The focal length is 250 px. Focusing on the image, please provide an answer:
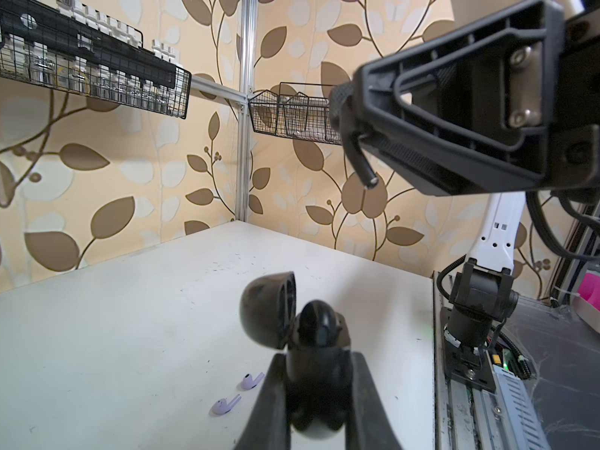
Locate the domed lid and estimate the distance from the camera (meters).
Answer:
[269, 308], 0.084 meters

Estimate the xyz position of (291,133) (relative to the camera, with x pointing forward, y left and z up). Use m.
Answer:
(0.783, 0.022, 0.265)

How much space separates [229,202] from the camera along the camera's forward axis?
97.2 centimetres

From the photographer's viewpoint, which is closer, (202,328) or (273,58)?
(202,328)

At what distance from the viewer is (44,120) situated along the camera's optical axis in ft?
1.64

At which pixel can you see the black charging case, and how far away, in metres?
(317, 374), 0.067 metres

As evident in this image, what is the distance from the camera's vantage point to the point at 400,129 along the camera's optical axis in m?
0.08

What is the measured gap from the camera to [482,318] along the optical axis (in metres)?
0.39

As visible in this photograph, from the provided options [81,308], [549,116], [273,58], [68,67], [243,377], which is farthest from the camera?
[273,58]

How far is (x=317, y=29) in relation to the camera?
76.0cm

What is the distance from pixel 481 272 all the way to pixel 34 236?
0.81 m

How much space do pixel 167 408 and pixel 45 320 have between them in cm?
27.6

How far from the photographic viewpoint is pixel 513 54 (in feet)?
0.28

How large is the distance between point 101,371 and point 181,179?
534 millimetres

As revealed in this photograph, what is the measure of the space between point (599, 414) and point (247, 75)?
1.11m

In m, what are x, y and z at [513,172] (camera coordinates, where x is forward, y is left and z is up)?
(0.087, -0.080, 0.018)

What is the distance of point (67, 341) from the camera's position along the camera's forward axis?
1.272 ft

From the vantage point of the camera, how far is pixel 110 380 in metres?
0.34

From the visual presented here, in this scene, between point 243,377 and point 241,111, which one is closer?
point 243,377
